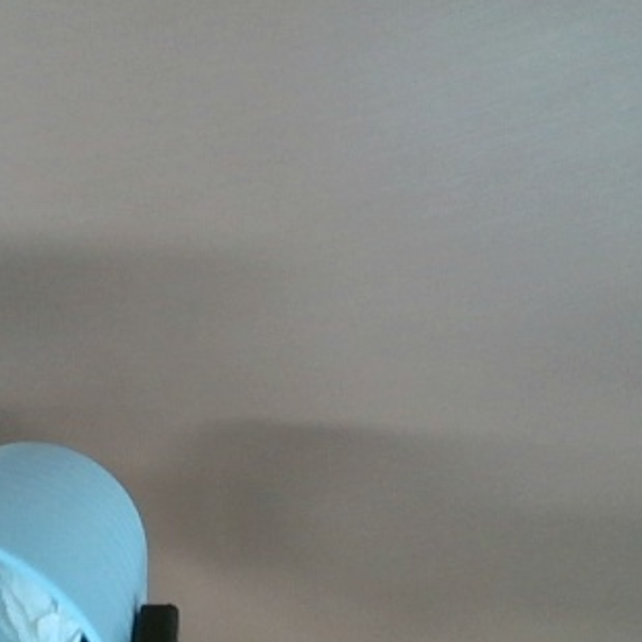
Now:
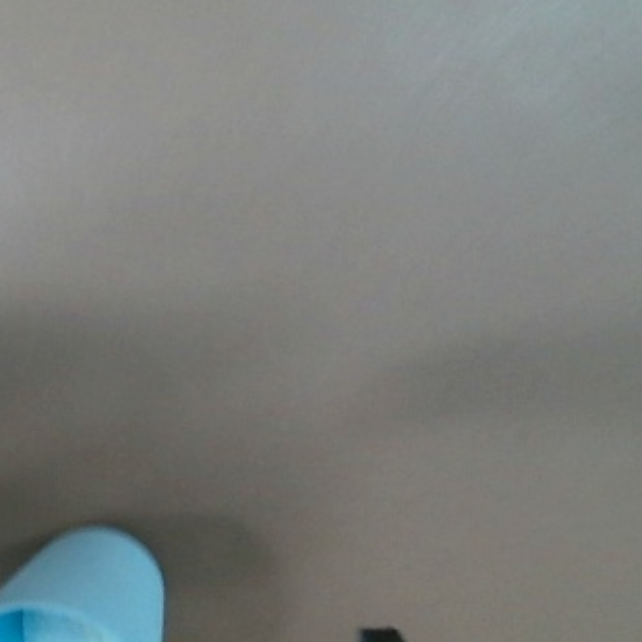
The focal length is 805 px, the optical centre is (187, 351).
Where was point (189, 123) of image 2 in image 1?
out of view
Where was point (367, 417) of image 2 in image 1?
out of view
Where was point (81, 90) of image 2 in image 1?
out of view
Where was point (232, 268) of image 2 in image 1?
out of view
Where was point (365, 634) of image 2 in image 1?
on the gripper
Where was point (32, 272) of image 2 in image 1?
out of view
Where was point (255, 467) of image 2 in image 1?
out of view
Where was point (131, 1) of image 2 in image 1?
out of view
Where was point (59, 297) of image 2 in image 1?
out of view
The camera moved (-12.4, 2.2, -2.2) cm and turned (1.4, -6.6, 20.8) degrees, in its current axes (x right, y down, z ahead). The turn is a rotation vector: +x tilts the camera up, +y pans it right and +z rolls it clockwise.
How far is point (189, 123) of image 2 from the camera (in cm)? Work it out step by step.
In image 1: out of view, so can't triangulate
Depth by eye ≈ 29.3 cm
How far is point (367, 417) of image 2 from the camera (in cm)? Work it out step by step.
In image 1: out of view, so can't triangulate
Depth by eye ≈ 30.9 cm
